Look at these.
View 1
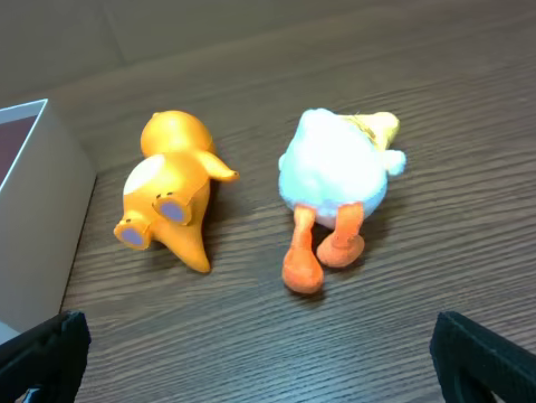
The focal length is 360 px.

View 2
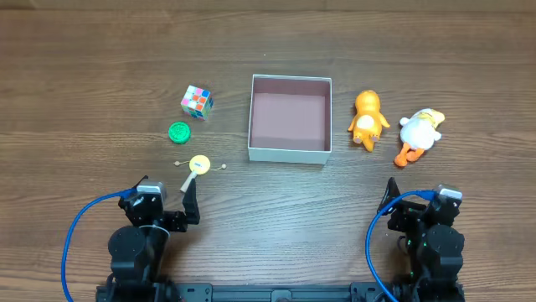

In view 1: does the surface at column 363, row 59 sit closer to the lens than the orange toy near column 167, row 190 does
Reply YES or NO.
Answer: NO
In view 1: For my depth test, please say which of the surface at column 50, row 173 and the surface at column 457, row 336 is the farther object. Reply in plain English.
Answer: The surface at column 50, row 173 is the farther one.
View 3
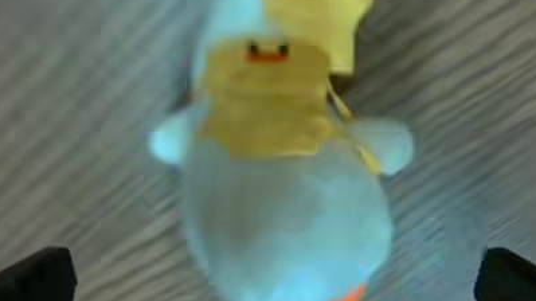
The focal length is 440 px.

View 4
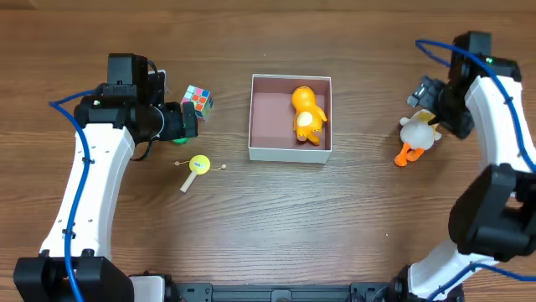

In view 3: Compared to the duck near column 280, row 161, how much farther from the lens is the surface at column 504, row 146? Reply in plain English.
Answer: That's about 2.5 in.
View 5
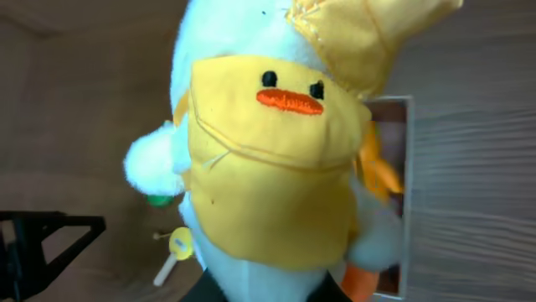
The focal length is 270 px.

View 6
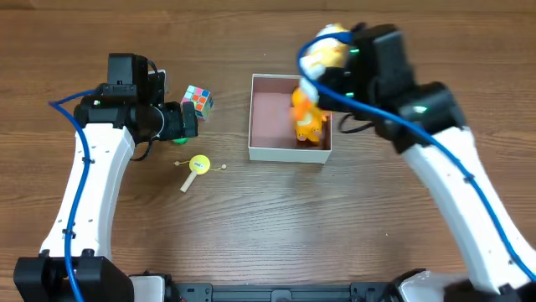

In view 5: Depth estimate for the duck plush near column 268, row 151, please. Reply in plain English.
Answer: Roughly 2.3 in.
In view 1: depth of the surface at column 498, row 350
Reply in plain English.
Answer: Estimated at 2.8 in.
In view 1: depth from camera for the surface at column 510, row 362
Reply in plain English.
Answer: Looks like 2.7 in.
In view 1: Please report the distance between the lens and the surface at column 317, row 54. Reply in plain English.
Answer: 19.1 in.
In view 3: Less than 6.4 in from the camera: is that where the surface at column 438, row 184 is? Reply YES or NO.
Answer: NO
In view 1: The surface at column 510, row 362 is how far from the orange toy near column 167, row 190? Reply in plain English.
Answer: roughly 8.3 in
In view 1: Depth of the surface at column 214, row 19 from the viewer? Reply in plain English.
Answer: 21.5 in from the camera.
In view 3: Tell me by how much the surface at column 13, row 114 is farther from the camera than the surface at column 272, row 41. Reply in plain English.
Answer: The gap is 1.9 in.
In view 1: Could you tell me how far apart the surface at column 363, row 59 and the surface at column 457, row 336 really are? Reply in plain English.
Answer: The distance is about 17.0 in.
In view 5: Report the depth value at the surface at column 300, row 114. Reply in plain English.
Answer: The surface at column 300, row 114 sits about 2.4 in away.
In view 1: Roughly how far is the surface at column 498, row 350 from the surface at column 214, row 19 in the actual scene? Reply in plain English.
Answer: The distance is about 22.8 in.
